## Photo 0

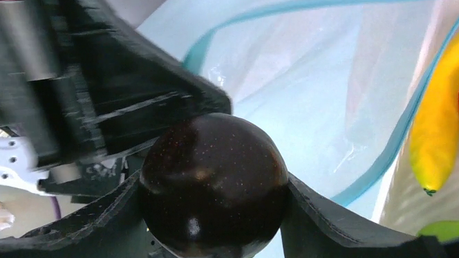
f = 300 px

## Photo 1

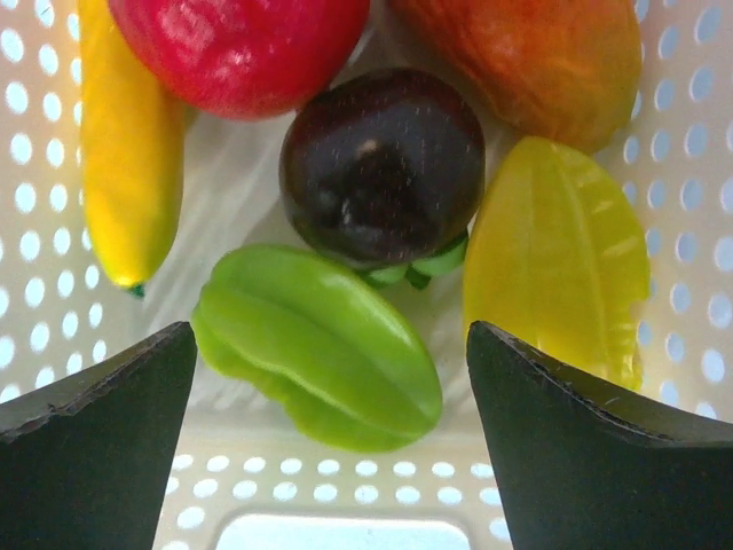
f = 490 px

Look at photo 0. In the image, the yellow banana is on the right.
